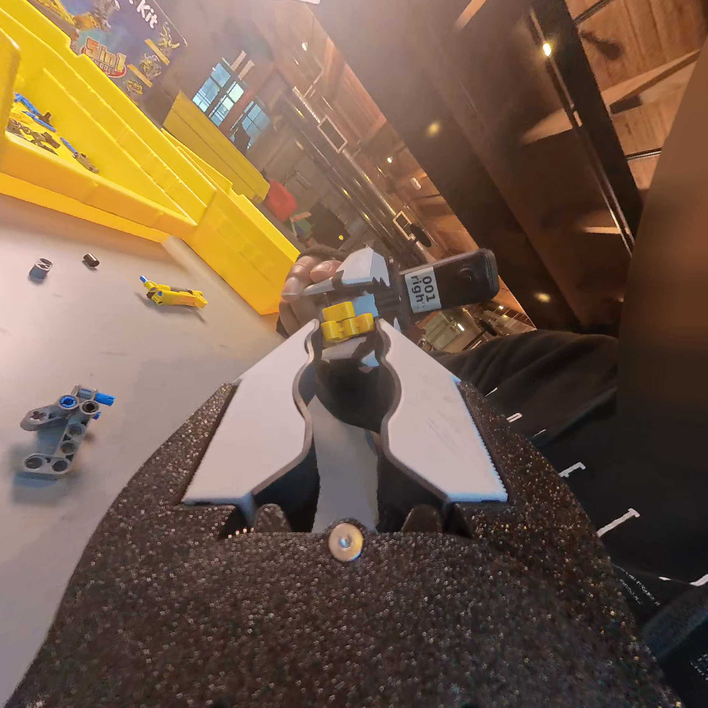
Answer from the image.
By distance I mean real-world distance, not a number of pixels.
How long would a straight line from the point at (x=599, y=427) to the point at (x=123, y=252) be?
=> About 0.484 meters
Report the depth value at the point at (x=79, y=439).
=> About 0.135 meters
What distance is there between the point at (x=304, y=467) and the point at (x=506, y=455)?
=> About 0.049 meters
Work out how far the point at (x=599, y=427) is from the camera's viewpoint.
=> About 0.255 meters
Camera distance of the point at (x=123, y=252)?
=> About 0.309 meters
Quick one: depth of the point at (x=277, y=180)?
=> About 4.914 meters
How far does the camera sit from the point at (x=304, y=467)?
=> About 0.070 meters
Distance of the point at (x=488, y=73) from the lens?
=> About 2.951 meters
